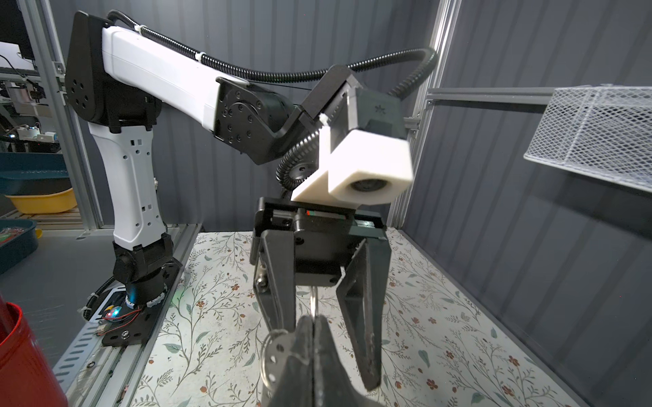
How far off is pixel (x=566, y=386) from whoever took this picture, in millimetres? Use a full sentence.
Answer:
Pixel (x=566, y=386) appears at a camera distance of 454 mm.
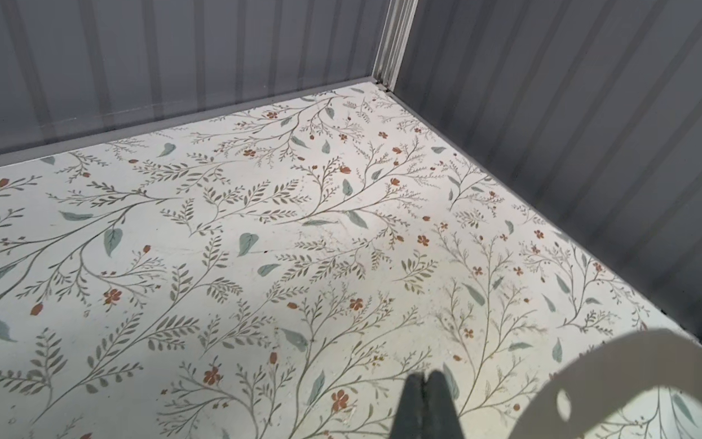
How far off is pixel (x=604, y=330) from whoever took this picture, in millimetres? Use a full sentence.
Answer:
Pixel (x=604, y=330) appears at a camera distance of 449 mm.
